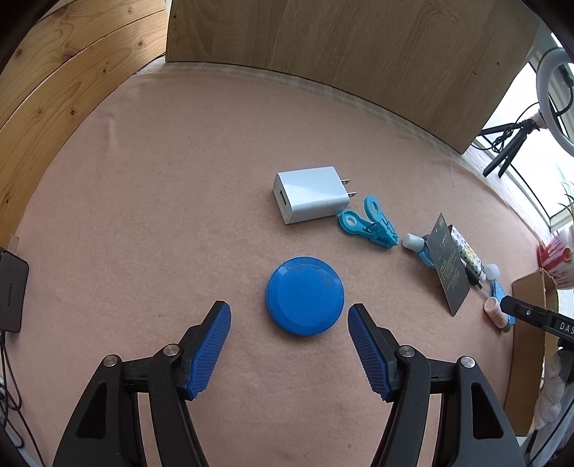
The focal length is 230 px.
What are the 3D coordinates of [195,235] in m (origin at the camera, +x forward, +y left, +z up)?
(0.145, 0.062, -0.001)

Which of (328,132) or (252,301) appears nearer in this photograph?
(252,301)

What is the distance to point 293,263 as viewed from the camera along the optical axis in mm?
139

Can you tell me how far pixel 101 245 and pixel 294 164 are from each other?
17.2 centimetres

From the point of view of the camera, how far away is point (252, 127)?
0.662 feet

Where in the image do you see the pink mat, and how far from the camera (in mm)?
(160, 215), 145 mm

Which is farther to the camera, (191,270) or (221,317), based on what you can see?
(191,270)

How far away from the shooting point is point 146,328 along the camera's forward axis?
11.2cm

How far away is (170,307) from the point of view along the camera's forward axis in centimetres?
12.2

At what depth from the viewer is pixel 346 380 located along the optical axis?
0.410ft

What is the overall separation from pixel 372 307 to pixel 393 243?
0.179 ft

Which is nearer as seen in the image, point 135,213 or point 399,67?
point 135,213

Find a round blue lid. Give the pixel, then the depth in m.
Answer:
(305, 295), 0.131 m

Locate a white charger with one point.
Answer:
(310, 193)

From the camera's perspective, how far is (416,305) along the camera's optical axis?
16.0cm

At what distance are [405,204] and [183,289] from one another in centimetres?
21.0

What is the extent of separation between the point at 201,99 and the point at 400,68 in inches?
10.94

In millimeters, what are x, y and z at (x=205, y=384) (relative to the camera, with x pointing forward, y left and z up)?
(71, 33, -60)

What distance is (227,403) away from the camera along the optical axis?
104mm

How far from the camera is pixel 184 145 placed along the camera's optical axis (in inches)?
6.93
